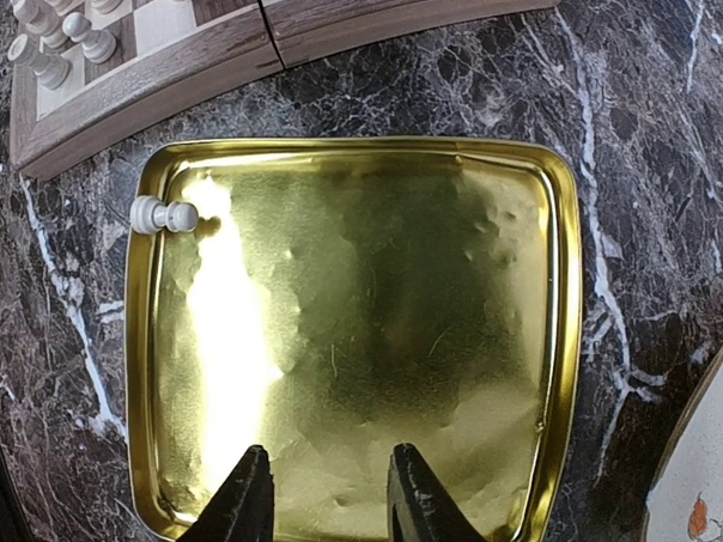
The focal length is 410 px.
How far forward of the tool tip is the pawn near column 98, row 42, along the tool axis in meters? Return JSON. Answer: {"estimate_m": 0.110}
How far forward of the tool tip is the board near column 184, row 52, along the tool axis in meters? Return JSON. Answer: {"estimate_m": 0.108}
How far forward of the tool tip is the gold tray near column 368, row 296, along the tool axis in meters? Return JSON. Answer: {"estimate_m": 0.069}
